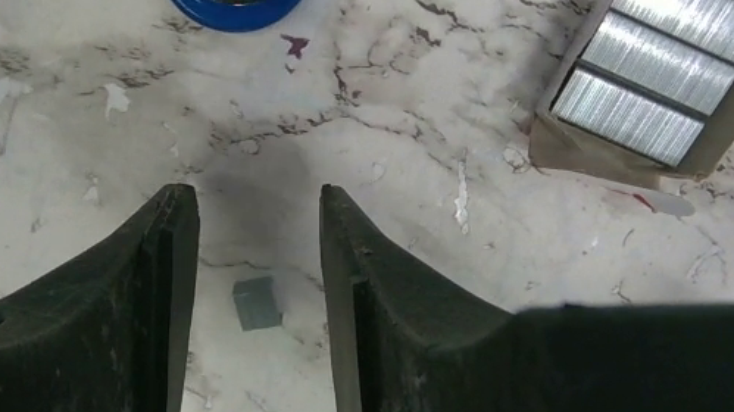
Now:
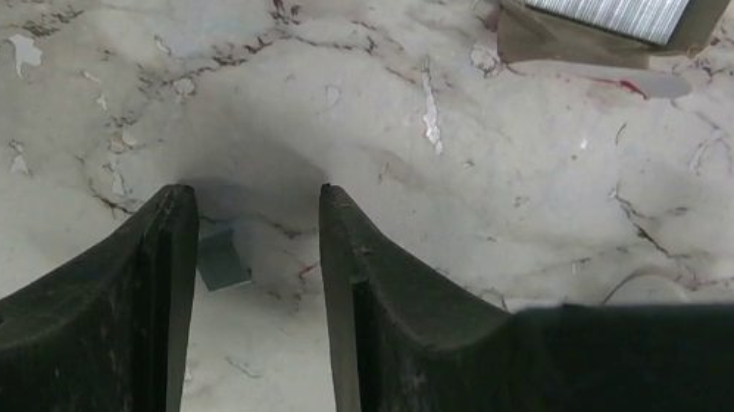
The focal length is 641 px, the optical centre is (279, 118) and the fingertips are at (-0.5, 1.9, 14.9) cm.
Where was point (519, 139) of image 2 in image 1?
[538, 230]
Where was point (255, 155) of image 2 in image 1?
[301, 213]
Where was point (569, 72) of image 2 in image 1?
[588, 179]
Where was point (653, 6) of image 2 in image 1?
[669, 132]
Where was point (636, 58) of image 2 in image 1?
[648, 175]
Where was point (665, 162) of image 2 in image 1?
[665, 268]
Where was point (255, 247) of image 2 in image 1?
[290, 296]
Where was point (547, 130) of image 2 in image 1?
[563, 226]
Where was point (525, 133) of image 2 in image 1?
[543, 225]
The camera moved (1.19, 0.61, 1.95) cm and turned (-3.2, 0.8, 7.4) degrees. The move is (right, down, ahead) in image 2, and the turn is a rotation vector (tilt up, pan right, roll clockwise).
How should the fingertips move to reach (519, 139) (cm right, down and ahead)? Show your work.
Match in image 1: (538, 230)
Lens distortion: small
With the camera's turn undone = (538, 230) rotated by (3.2, -0.8, -7.4) degrees = (536, 160)
Disparity in y = 160 - 139 = 21 px
Pixels from centre = 160 - 118 = 42 px
Depth = (focal length * move down - pixels from centre * move ahead) / disparity = (641 * 0.61 - 42 * 1.95) / 21 = (391.01 - 81.9) / 21 = 309.11 / 21 = 14.7 cm
Right of the camera = (x - centre x) * depth / focal length = (519 - 279) * 14.7 / 641 = 5.5 cm
Down from the camera = (y - centre y) * depth / focal length = (139 - 118) * 14.7 / 641 = 0.5 cm
From the fingertips = (right, down, depth) - fingertips = (5.5, 0.5, 14.7) - (-0.5, 1.9, 14.9) = (6.0, -1.4, -0.2) cm
Would the fingertips close on that exact spot? no
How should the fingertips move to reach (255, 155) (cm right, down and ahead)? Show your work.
Match in image 1: (301, 213)
Lens distortion: small
With the camera's turn undone = (301, 213) rotated by (3.2, -0.8, -7.4) degrees = (302, 174)
Disparity in x = 302 - 255 = 47 px
Pixels from centre = 302 - 279 = 23 px
Depth = (focal length * move right - pixels from centre * move ahead) / disparity = (641 * 1.19 - 23 * 1.95) / 47 = (762.79 - 44.85) / 47 = 717.94 / 47 = 15.3 cm
Right of the camera = (x - centre x) * depth / focal length = (255 - 279) * 15.3 / 641 = -0.6 cm
Down from the camera = (y - centre y) * depth / focal length = (155 - 118) * 15.3 / 641 = 0.9 cm
From the fingertips = (right, down, depth) - fingertips = (-0.6, 0.9, 15.3) - (-0.5, 1.9, 14.9) = (-0.1, -1.0, 0.4) cm
Would the fingertips close on that exact spot? maybe
